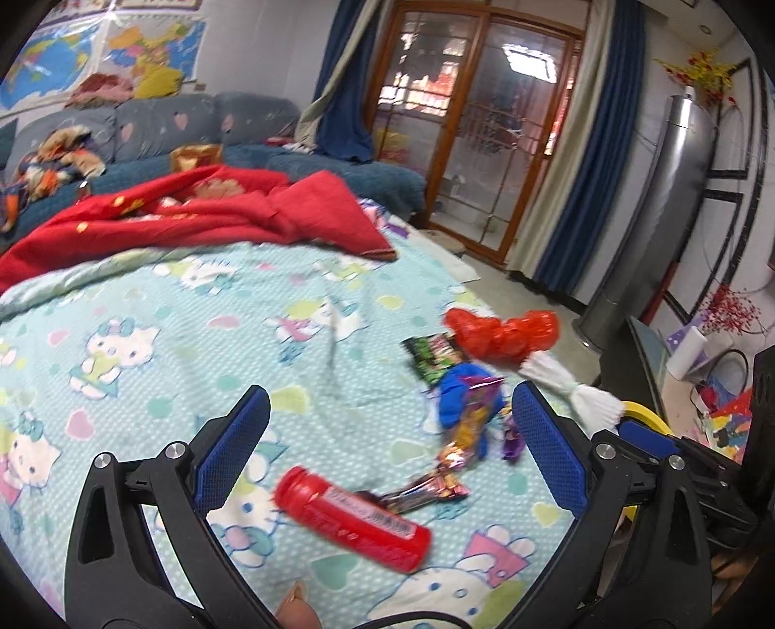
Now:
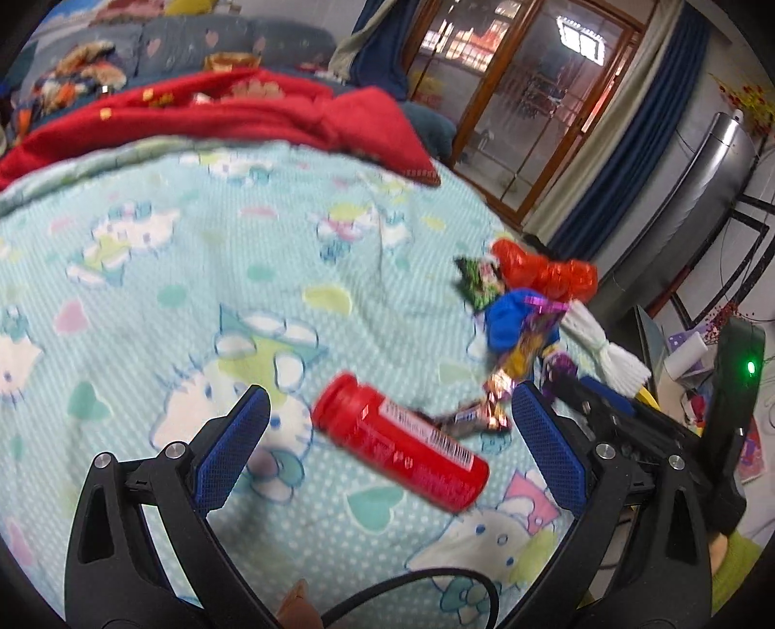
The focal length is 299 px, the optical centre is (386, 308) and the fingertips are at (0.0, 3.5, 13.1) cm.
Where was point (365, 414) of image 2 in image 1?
[312, 500]
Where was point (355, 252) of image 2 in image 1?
[309, 351]
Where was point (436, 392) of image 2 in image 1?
[387, 471]
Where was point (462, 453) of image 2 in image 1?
[403, 526]
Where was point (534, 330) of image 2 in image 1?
[474, 405]
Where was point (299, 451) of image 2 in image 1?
[268, 529]
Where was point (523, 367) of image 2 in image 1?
[471, 438]
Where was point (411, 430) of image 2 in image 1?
[352, 511]
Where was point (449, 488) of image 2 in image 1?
[393, 556]
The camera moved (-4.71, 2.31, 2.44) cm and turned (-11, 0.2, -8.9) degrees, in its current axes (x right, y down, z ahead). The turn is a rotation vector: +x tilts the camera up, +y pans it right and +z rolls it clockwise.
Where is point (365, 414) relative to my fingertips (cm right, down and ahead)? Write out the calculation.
Match in image 1: (312, 500)
Lens distortion: too large to triangulate
Depth ≈ 13.3 cm
Right of the camera ≈ -1.0 cm
Down from the camera ≈ 5.0 cm
Offset = (right, down, depth) − fingertips = (-1.0, 5.0, 13.3) − (0.0, 3.5, 13.1) = (-1.0, 1.5, 0.2) cm
Would the fingertips close on that exact spot? maybe
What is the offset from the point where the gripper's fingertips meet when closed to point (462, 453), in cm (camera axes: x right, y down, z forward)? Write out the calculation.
Match in image 1: (403, 526)
Lens distortion: too large to triangulate
Depth ≈ 13.5 cm
Right of the camera ≈ 3.8 cm
Down from the camera ≈ 7.4 cm
Offset = (right, down, depth) − fingertips = (3.8, 7.4, 13.5) − (0.0, 3.5, 13.1) = (3.8, 3.9, 0.4) cm
Would the fingertips close on that exact spot? no
